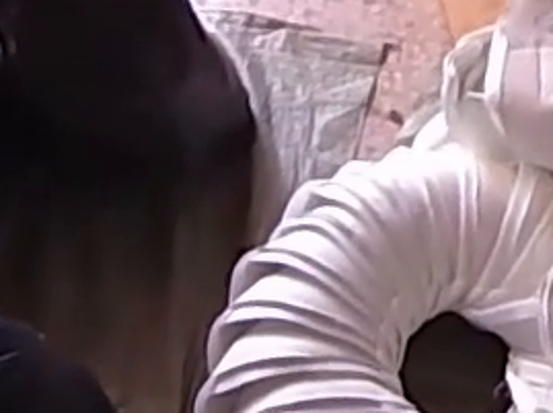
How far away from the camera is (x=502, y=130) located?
3.803ft

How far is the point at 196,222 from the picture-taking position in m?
1.385

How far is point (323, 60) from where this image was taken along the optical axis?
1581 mm

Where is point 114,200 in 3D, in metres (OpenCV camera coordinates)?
(-0.189, -0.007, 1.368)

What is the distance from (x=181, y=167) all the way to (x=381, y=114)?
0.285 meters

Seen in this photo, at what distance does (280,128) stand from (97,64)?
258 mm

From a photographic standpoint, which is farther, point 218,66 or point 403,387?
point 218,66

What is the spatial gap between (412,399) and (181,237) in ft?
1.256

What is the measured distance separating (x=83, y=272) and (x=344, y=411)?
418 millimetres

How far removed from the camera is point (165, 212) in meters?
1.378

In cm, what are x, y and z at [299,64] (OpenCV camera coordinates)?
(3.1, -19.0, 157.8)

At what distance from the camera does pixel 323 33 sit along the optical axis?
5.306ft

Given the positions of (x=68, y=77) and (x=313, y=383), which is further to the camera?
(x=68, y=77)

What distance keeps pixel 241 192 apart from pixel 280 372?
0.346 meters

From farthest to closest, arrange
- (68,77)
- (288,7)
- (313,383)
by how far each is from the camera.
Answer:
1. (288,7)
2. (68,77)
3. (313,383)

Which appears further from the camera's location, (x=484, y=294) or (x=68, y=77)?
(x=68, y=77)

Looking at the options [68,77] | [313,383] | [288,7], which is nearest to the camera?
[313,383]

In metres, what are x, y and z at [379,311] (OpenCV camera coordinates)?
(0.101, 0.103, 1.130)

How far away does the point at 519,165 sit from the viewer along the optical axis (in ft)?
3.840

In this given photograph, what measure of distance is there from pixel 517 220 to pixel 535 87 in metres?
0.133

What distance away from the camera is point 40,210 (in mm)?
1349

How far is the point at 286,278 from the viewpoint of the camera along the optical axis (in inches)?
45.94

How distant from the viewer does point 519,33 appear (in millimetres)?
1198
